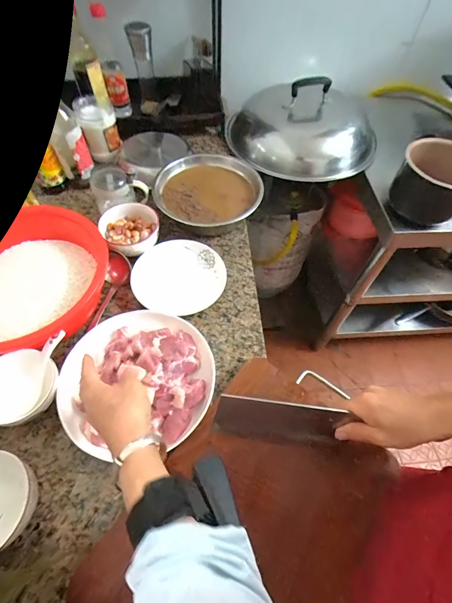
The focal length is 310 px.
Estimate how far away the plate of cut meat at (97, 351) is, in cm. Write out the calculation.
Opposite edges: (56, 386), (215, 386)
Physical size ≈ 24.0 cm
Size in pixels = 215 - 56 = 159 px
Distance from the camera = focal length × physical size / size in pixels = 310 × 24.0 / 159 = 46.8 cm
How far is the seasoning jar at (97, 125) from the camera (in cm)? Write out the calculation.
Opposite edges: (87, 96), (114, 160)
Physical size ≈ 17.7 cm
Size in pixels = √((114 - 87)² + (160 - 96)²) = 69 px
Distance from the camera = focal length × physical size / size in pixels = 310 × 17.7 / 69 = 79.5 cm
